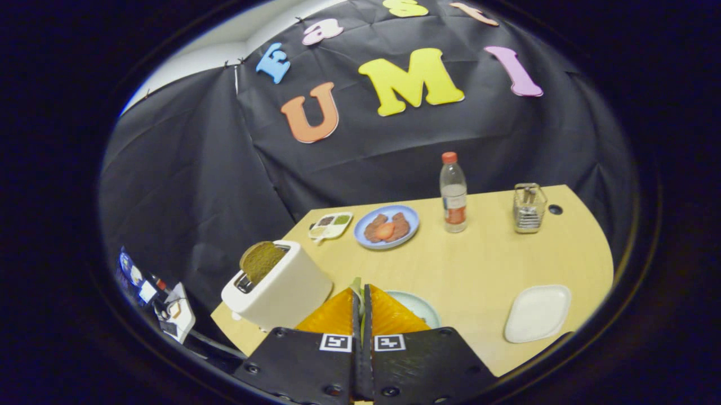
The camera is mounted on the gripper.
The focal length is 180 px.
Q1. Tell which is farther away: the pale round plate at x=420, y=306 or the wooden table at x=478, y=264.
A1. I think the wooden table.

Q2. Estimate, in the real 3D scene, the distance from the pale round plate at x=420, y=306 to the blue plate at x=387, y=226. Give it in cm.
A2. Just about 29.9 cm.

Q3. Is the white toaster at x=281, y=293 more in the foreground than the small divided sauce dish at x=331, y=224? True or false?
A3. true

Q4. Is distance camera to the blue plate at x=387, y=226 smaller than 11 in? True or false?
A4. false

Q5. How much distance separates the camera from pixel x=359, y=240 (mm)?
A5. Around 516 mm.

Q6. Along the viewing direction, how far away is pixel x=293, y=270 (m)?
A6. Somewhere near 0.298 m.

